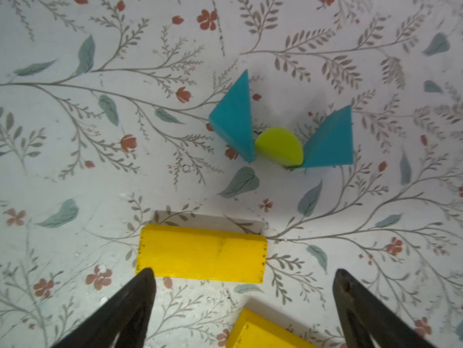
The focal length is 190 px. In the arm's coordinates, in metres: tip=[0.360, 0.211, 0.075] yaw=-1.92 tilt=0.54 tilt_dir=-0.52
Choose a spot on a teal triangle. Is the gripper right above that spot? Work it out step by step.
Teal triangle: pixel (329, 148)
Spot straight below the gripper: (239, 250)
Offset right in the picture ≈ 0.062 m
Offset up in the picture ≈ 0.069 m
Picture right, in the arm's axes = (cos(yaw), sin(yaw)) = (cos(-1.92), sin(-1.92)) = (-0.342, -0.940)
Picture up, in the arm's axes = (-sin(yaw), cos(yaw)) = (0.940, -0.342)
Move = offset right × picture right + offset up × picture up = 0.062 × (-0.342, -0.940) + 0.069 × (0.940, -0.342) = (0.044, -0.082) m
New position = tip + move = (0.360, 0.211) + (0.044, -0.082) = (0.404, 0.129) m
Distance to move = √(0.044² + (-0.082)²) = 0.093 m
Lined up (within 0.02 m)? 0.093 ≥ 0.02, so no
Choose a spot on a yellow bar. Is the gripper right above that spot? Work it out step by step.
Yellow bar: pixel (180, 251)
Spot straight below the gripper: (239, 250)
Offset right in the picture ≈ -0.042 m
Offset up in the picture ≈ 0.001 m
Picture right, in the arm's axes = (cos(yaw), sin(yaw)) = (cos(-1.92), sin(-1.92)) = (-0.342, -0.940)
Picture up, in the arm's axes = (-sin(yaw), cos(yaw)) = (0.940, -0.342)
Move = offset right × picture right + offset up × picture up = -0.042 × (-0.342, -0.940) + 0.001 × (0.940, -0.342) = (0.015, 0.039) m
New position = tip + move = (0.360, 0.211) + (0.015, 0.039) = (0.375, 0.250) m
Distance to move = √(0.015² + 0.039²) = 0.042 m
Lined up (within 0.02 m)? 0.042 ≥ 0.02, so no
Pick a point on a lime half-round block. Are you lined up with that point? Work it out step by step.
Lime half-round block: pixel (279, 145)
Spot straight below the gripper: (239, 250)
Offset right in the picture ≈ 0.025 m
Offset up in the picture ≈ 0.070 m
Picture right, in the arm's axes = (cos(yaw), sin(yaw)) = (cos(-1.92), sin(-1.92)) = (-0.342, -0.940)
Picture up, in the arm's axes = (-sin(yaw), cos(yaw)) = (0.940, -0.342)
Move = offset right × picture right + offset up × picture up = 0.025 × (-0.342, -0.940) + 0.070 × (0.940, -0.342) = (0.057, -0.047) m
New position = tip + move = (0.360, 0.211) + (0.057, -0.047) = (0.417, 0.164) m
Distance to move = √(0.057² + (-0.047)²) = 0.074 m
Lined up (within 0.02 m)? 0.074 ≥ 0.02, so no
